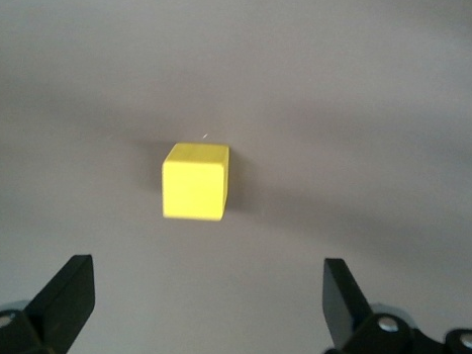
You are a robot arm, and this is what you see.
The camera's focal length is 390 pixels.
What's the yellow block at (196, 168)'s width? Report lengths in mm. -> approximately 51 mm
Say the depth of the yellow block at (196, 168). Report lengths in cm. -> approximately 31.0 cm
